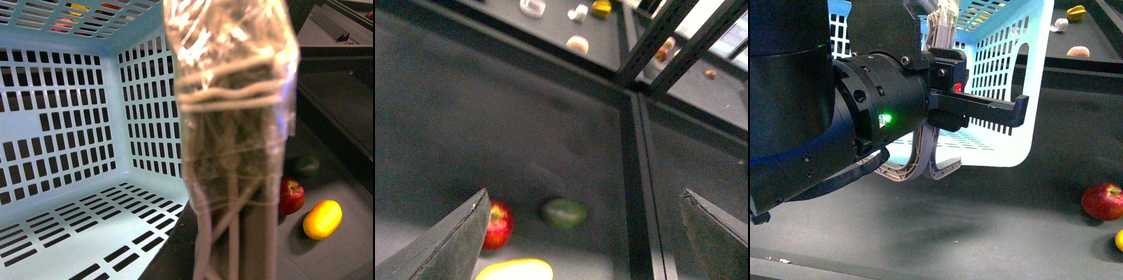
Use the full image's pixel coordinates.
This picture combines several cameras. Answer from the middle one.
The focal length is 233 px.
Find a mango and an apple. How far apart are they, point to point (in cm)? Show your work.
Mango: at (515, 271), depth ≈ 32.2 cm
Apple: at (497, 225), depth ≈ 35.4 cm
Offset across the image ≈ 6.3 cm
Depth offset = 35.4 - 32.2 = 3.2 cm
Distance = √(offset across the image² + depth offset²) = √(6.3² + 3.2²) = 7.1 cm
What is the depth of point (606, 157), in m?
0.611
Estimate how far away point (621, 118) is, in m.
0.706
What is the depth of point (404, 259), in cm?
6.5
